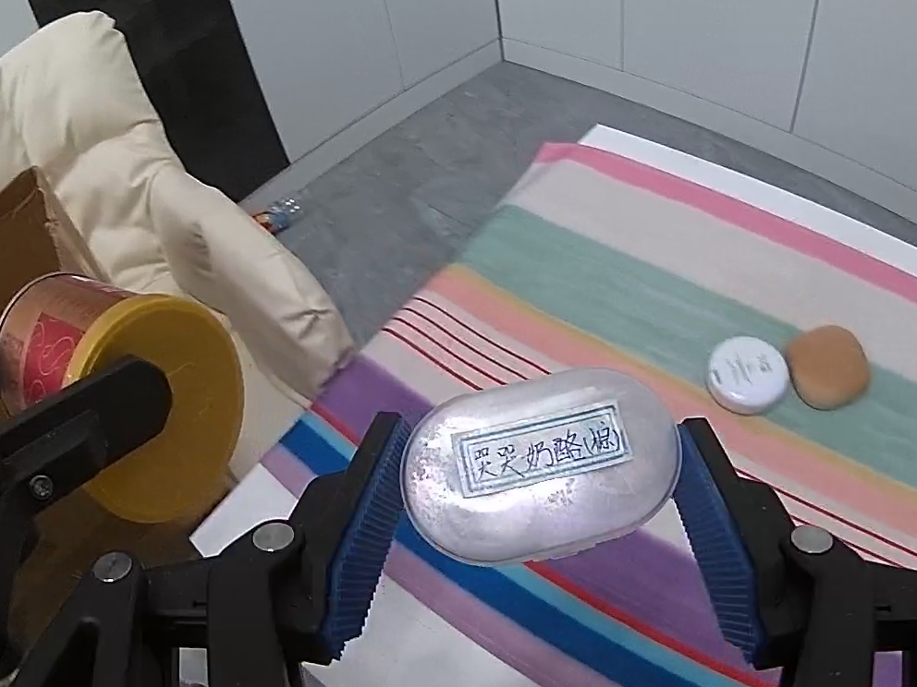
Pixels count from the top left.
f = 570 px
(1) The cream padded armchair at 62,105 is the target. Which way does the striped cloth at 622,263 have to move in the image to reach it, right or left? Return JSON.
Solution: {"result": "left"}
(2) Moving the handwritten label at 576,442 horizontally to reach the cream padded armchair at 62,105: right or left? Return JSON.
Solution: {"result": "left"}
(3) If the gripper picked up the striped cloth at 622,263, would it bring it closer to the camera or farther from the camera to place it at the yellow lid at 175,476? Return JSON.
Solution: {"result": "closer"}
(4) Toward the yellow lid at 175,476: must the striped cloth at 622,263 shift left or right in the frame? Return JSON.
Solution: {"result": "left"}
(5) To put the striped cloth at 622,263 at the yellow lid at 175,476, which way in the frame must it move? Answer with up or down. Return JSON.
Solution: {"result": "down"}
